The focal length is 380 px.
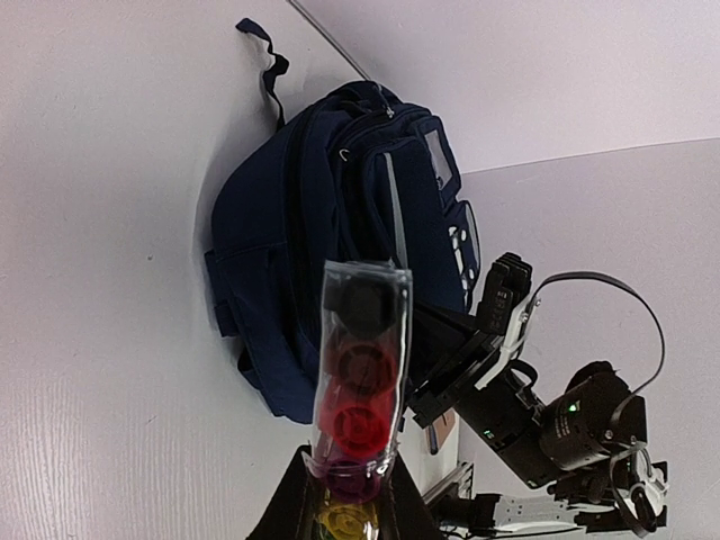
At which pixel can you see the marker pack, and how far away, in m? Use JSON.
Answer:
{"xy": [360, 360], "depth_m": 0.069}

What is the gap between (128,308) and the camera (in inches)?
9.23

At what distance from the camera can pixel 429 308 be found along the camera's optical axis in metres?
0.305

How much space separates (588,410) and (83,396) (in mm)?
322

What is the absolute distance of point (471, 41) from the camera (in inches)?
21.08

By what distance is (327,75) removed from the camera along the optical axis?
1.600 ft

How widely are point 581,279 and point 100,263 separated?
2.944 feet

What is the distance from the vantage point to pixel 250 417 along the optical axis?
31.7 cm

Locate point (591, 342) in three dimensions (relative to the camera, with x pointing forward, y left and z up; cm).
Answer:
(73.5, -54.3, -17.9)

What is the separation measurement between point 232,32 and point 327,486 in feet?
1.352

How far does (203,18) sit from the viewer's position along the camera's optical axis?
305 millimetres

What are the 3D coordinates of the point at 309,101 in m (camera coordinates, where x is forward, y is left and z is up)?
(0.447, 0.050, 0.201)

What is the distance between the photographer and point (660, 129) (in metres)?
0.661

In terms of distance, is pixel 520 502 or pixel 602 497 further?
pixel 520 502

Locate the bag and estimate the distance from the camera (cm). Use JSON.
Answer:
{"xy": [294, 248], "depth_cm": 26.3}

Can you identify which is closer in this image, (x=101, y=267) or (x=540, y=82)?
(x=101, y=267)

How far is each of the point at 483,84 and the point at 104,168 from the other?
65.0 cm

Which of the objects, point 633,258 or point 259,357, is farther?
point 633,258

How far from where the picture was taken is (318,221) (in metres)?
0.268
